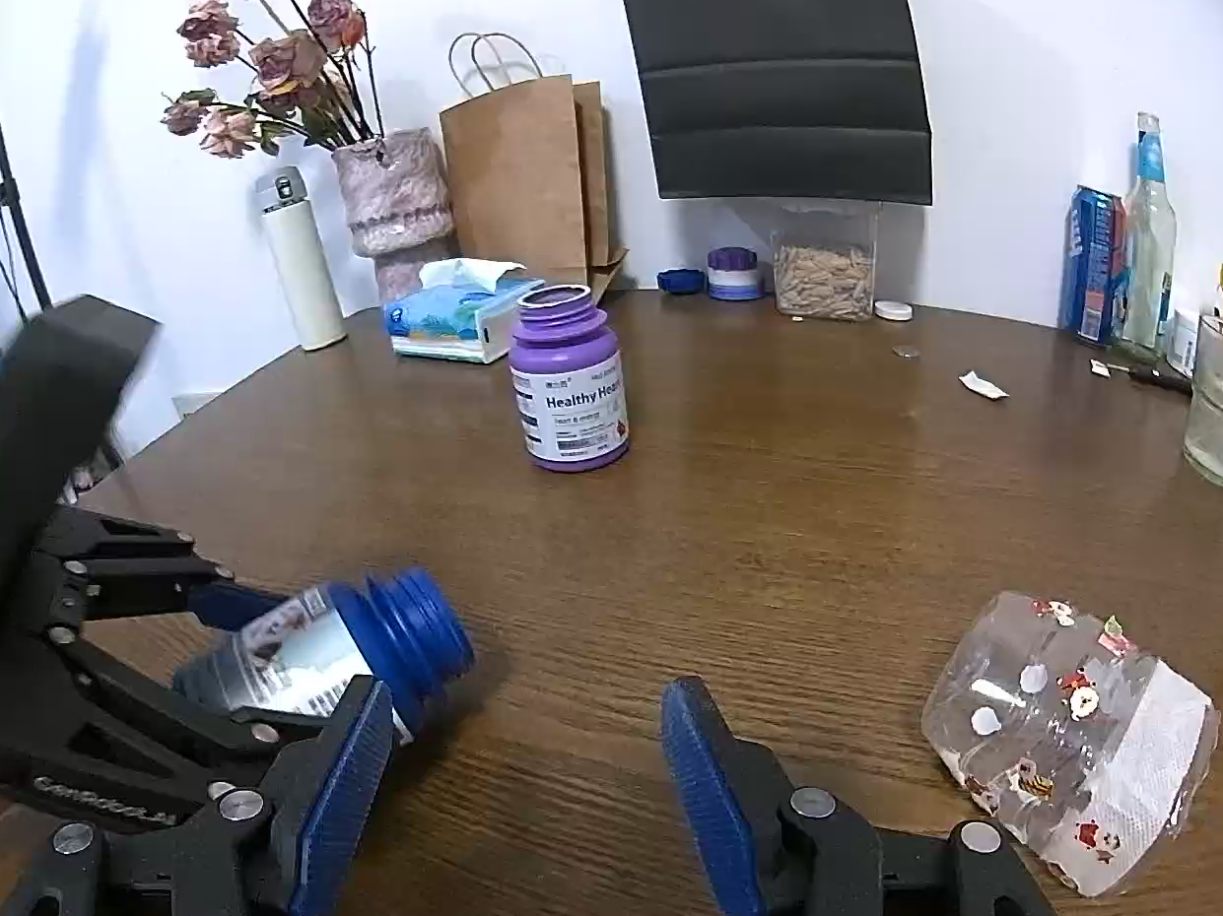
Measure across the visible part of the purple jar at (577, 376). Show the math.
Real size: about 6.2 cm
Opposite edges: (512, 384), (622, 372)
Size in the image = sqrt((622 - 512)^2 + (384 - 372)^2) = 111 px
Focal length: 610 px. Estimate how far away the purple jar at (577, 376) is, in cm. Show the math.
Distance from the camera = focal length * real size / size in the image = 610 * 6.2 / 111 = 34.1 cm
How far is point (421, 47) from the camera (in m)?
0.571
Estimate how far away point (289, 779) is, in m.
0.082
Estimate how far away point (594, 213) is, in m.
0.570
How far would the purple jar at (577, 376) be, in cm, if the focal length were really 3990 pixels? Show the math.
Distance from the camera = focal length * real size / size in the image = 3990 * 6.2 / 111 = 222.9 cm
